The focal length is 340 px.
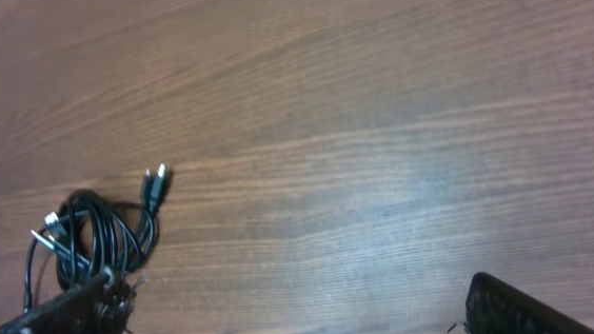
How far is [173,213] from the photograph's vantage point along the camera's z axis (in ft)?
1.142

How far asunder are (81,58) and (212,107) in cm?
24.1

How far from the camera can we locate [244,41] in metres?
0.390

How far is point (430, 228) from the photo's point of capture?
27.1 centimetres

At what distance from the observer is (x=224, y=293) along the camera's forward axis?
306 mm

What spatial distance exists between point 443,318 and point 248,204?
18.8cm

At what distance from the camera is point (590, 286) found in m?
0.229

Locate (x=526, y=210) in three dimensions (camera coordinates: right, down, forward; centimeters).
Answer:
(17.3, 3.3, 25.4)

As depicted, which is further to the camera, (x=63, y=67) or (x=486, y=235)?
(x=63, y=67)

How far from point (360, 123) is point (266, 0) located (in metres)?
0.200

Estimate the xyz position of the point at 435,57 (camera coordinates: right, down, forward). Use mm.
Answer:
(129, -102, 313)

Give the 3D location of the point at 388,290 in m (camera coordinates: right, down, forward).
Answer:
(0.072, 0.097, 0.267)

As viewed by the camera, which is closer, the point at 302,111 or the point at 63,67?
the point at 302,111

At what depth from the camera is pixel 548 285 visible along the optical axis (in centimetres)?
23.6

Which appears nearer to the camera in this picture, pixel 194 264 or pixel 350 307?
pixel 350 307

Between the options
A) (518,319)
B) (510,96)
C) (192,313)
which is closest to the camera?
(518,319)

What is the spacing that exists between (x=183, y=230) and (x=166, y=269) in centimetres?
4.0

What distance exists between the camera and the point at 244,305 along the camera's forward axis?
298mm

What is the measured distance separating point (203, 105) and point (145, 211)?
0.416 feet

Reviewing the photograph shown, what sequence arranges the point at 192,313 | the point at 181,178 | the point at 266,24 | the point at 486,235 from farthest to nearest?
the point at 266,24 > the point at 181,178 > the point at 192,313 > the point at 486,235

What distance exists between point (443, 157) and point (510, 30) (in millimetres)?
135

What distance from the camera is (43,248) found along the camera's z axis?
386mm

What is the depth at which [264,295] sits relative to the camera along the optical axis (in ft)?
0.968
